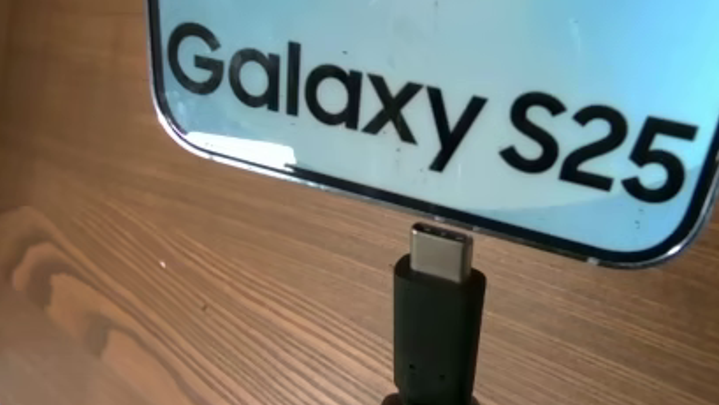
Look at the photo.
Question: Find which of the spot at column 482, row 90 and the spot at column 53, row 270 lies farther from the camera.
A: the spot at column 482, row 90
B: the spot at column 53, row 270
Answer: B

Question: Find the depth of the spot at column 213, row 247.
A: 462 millimetres
B: 230 millimetres
Answer: A

Question: does the spot at column 512, row 377 sit closer to the lens than the spot at column 196, row 92 does
A: Yes
B: No
Answer: B

Question: the camera and the spot at column 218, row 226 more than 600 millimetres apart?
A: Yes
B: No
Answer: B

Question: Estimate how far from the lens the spot at column 595, row 388 is.
A: 544 millimetres
B: 261 millimetres
Answer: B

